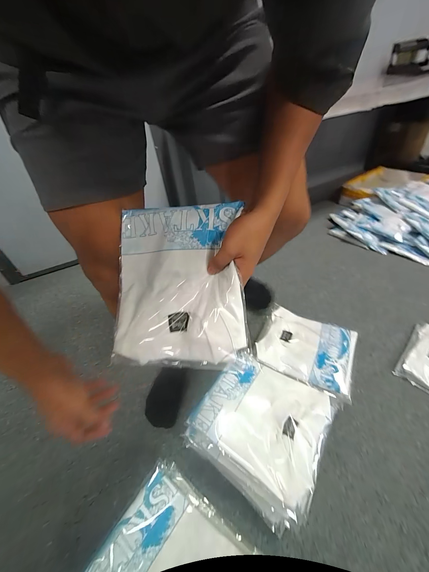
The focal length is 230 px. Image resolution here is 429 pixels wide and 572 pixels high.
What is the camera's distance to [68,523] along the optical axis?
21.08 inches

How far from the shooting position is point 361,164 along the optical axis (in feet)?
6.163

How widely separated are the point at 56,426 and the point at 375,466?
0.700 metres

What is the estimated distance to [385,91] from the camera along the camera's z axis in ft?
3.165

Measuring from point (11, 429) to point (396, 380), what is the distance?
1199 millimetres

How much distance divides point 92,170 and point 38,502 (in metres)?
0.796

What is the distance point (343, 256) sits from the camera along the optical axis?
1.180 metres

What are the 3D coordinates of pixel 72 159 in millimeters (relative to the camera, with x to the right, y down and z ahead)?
(-220, -196, 353)

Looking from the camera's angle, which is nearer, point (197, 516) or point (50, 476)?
point (197, 516)

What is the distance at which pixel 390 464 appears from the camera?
556 millimetres

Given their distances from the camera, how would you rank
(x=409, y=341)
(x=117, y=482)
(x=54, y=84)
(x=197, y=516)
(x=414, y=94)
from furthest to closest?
(x=414, y=94) → (x=409, y=341) → (x=117, y=482) → (x=197, y=516) → (x=54, y=84)

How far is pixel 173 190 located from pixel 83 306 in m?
0.822

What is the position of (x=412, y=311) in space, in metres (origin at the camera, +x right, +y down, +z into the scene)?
(0.774, 0.099, 0.891)

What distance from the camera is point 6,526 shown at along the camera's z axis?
54.2cm

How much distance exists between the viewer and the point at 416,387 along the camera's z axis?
66.5cm

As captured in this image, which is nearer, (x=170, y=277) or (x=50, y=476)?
(x=170, y=277)

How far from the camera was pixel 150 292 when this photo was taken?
0.394 meters

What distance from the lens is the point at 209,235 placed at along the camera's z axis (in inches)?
14.62

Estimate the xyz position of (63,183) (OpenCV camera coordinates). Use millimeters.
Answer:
(-236, -160, 356)

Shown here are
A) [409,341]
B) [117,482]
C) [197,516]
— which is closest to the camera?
[197,516]

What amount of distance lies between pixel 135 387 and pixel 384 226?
1.390 metres

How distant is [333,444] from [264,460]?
0.261 metres

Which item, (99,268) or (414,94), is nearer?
(99,268)
